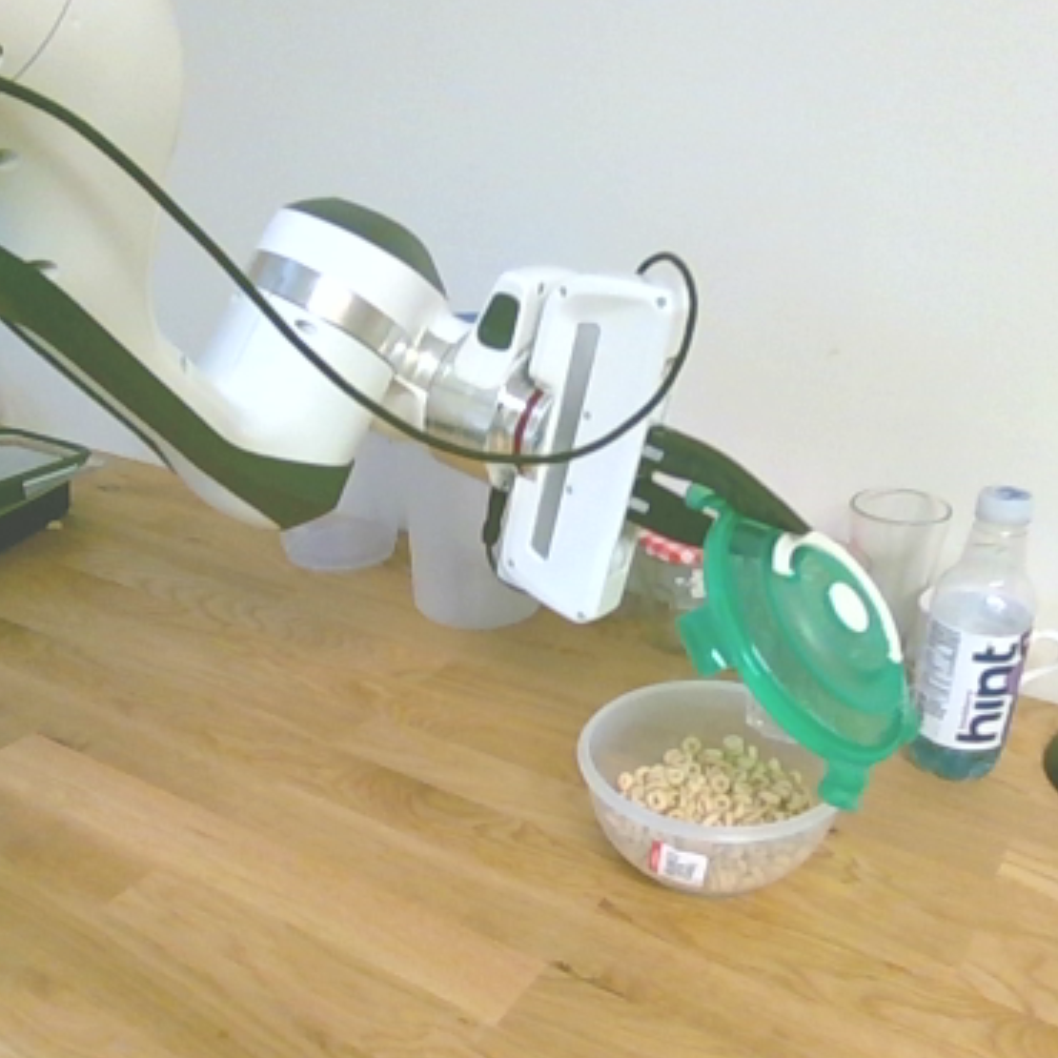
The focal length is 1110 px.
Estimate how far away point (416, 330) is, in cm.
61.9
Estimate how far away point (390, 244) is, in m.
0.584
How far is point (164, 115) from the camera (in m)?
0.413
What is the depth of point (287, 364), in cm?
57.4
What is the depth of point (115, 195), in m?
0.415
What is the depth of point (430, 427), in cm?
65.2
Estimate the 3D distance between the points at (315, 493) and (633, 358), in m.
0.185
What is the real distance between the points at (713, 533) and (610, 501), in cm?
6.3
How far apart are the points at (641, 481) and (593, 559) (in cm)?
5.4
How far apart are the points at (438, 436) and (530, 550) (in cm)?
8.7
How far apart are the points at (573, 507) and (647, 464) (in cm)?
5.3
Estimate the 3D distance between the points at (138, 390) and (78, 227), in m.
0.084
